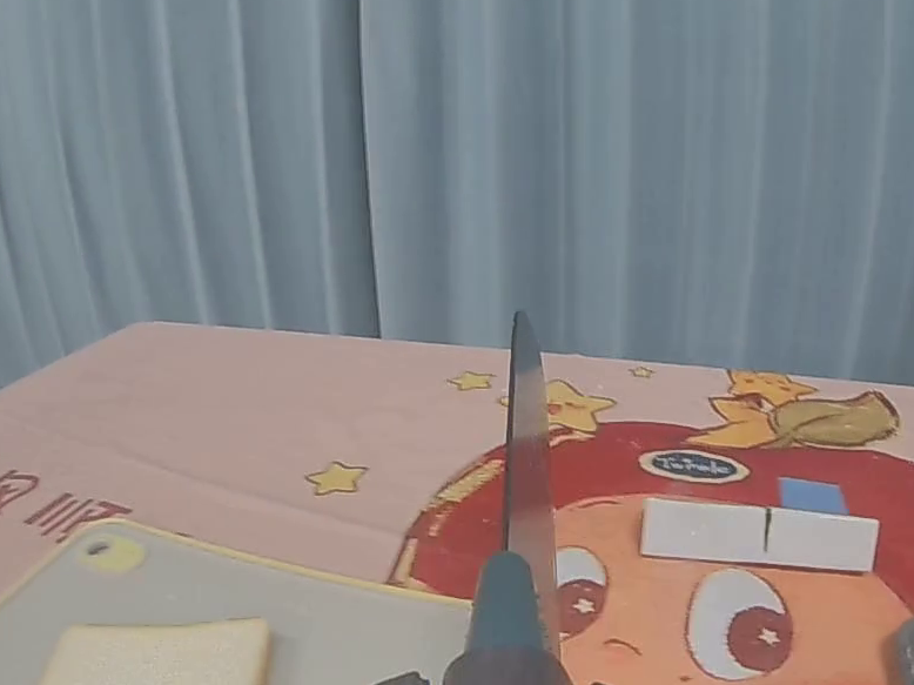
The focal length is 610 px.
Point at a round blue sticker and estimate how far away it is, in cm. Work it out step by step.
Position in the image: (694, 468)
Edges: (638, 459), (749, 471)
Size in the image = sqrt((749 - 638)^2 + (471 - 459)^2) = 112 px
Actual size: about 7.1 cm
Distance = focal length * actual size / size in the image = 610 * 7.1 / 112 = 38.7 cm
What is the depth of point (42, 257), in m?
1.408
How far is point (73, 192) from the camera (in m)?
1.290
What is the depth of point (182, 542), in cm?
30.2
